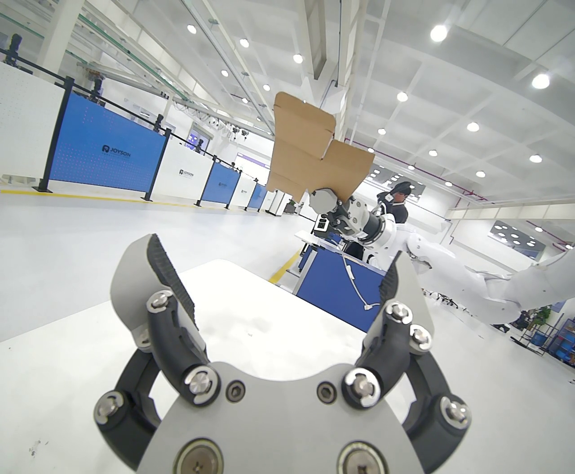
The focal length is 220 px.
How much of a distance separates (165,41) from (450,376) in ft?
26.05

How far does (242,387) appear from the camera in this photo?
0.06 metres

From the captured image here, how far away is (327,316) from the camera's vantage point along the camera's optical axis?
0.69 metres

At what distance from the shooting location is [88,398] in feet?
0.69

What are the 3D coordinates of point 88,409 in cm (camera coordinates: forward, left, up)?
(20.3, 19.9, -17.3)

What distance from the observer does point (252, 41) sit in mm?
4577

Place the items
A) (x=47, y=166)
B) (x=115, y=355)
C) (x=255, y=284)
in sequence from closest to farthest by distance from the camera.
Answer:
(x=115, y=355)
(x=255, y=284)
(x=47, y=166)

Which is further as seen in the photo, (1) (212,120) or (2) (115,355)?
(1) (212,120)

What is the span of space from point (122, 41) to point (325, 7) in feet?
14.44

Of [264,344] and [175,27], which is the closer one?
[264,344]

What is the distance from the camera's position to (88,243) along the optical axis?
63.85 inches

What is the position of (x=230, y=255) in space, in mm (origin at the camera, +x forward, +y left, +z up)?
(2804, 641, -163)

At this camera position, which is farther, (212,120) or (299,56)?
(212,120)

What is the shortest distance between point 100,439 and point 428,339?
0.29 m

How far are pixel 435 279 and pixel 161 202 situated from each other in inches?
156.82

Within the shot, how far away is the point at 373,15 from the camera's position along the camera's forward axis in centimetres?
356.9

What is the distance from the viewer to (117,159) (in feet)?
8.38

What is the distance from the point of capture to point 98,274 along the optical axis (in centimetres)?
137.0

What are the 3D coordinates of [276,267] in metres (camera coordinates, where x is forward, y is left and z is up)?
(3.160, 0.050, -0.360)

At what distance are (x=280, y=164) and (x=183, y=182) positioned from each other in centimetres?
397.1

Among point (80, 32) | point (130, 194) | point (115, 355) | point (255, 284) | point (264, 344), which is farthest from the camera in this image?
point (80, 32)

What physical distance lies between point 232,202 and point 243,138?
2238 mm

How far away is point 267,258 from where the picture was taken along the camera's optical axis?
3346mm
